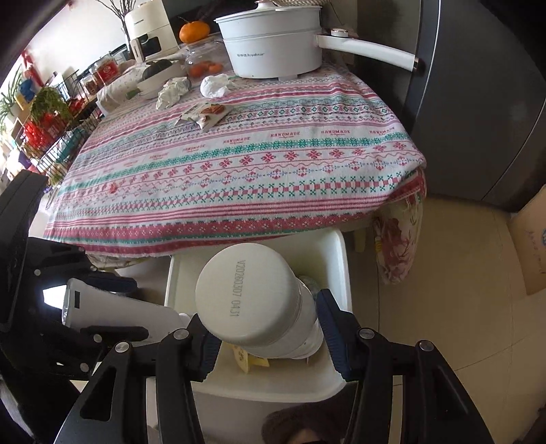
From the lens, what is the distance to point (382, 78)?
410 mm

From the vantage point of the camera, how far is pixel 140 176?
279 mm

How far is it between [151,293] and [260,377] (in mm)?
432

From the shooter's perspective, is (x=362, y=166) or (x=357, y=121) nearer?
(x=362, y=166)

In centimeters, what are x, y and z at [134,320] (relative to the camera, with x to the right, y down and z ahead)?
(-11.3, 6.5, 13.4)

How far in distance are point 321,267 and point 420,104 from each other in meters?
0.38

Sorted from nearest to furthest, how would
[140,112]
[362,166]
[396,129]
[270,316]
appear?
[270,316]
[362,166]
[396,129]
[140,112]

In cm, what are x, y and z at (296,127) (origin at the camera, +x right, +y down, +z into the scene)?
(3.1, -16.1, 26.9)

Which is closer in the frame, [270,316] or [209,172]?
[270,316]

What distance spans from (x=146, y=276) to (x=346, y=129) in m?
0.62

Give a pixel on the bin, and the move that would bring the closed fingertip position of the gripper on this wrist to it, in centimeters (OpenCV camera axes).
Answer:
(341, 259), offset (7.5, -1.5, 10.3)

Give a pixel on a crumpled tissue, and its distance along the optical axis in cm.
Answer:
[213,85], 33.5 cm

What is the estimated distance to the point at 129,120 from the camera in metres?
0.41

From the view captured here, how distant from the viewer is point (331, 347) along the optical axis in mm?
77

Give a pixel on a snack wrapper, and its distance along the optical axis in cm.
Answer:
(204, 114), 28.9 cm

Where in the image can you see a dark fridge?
[478,102]

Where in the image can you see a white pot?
(273, 51)

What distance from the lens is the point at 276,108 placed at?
30.3cm

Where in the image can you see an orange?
(194, 30)

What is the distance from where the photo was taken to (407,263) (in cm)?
33.4

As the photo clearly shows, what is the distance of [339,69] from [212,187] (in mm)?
449

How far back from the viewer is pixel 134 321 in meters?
0.13

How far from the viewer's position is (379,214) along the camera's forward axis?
33.1 cm
